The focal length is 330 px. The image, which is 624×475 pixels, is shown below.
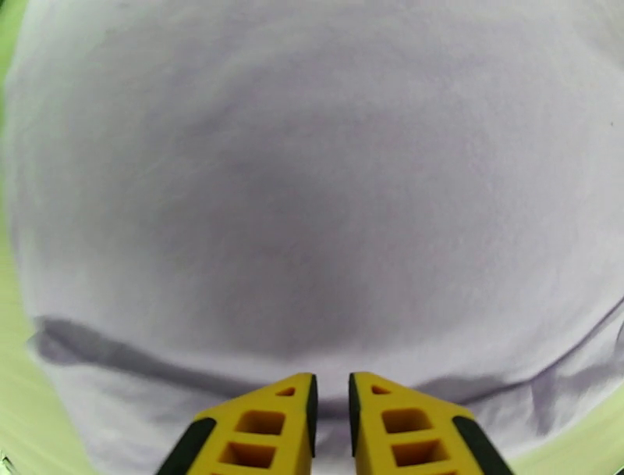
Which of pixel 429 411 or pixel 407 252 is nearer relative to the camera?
pixel 429 411

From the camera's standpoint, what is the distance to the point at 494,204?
116 millimetres

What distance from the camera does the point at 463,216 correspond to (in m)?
0.116

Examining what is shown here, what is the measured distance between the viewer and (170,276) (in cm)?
11.4

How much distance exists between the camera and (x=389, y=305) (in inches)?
4.62

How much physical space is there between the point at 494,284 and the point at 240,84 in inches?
4.95

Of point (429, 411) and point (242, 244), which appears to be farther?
point (242, 244)

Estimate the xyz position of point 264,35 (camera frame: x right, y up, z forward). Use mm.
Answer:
(-22, 75, 107)

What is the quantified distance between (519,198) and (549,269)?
0.037 m

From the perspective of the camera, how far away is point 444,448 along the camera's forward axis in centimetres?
5.0

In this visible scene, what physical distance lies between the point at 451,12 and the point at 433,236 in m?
0.097

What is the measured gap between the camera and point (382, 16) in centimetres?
10.8

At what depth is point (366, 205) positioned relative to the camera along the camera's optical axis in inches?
4.49

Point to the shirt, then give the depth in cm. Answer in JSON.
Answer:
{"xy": [312, 194], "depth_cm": 11.3}

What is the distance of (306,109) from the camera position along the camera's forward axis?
111 mm

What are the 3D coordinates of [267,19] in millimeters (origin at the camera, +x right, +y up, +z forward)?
(-21, 83, 107)

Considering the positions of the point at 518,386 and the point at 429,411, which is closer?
the point at 429,411

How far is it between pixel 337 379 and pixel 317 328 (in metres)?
0.024
